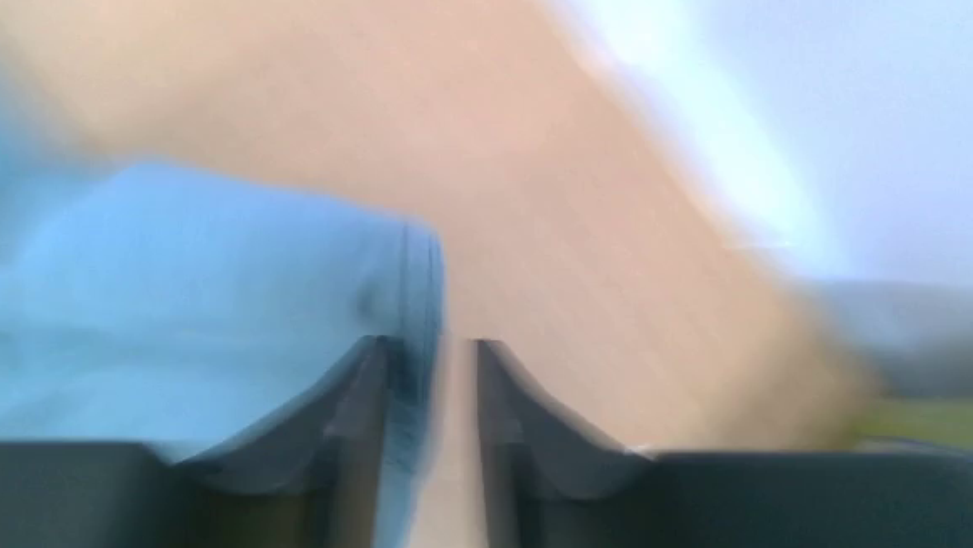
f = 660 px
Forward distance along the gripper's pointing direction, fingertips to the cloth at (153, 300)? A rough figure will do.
11 cm

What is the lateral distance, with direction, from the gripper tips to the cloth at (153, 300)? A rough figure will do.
13 cm left

